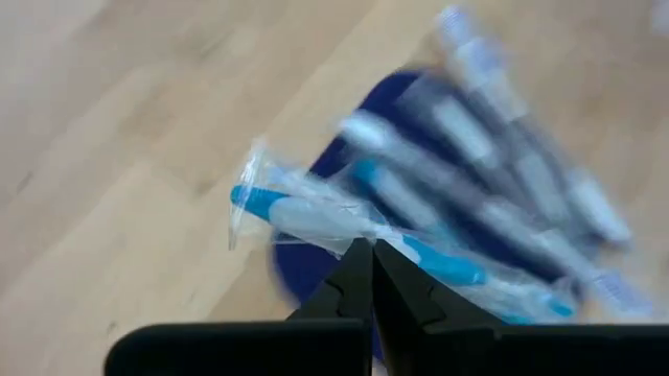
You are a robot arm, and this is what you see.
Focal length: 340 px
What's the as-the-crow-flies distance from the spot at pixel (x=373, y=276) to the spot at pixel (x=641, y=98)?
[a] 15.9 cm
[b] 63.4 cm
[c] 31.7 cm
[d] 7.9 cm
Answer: [c]
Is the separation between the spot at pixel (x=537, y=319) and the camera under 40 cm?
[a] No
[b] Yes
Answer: [b]
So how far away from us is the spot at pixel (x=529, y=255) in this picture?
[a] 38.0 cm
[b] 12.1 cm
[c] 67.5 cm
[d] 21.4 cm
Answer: [d]
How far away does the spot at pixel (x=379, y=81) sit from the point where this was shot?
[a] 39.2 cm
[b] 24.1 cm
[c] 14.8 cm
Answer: [b]
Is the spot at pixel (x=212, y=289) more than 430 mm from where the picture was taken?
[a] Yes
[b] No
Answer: [b]
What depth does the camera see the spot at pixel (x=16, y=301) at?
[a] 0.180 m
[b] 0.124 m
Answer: [a]
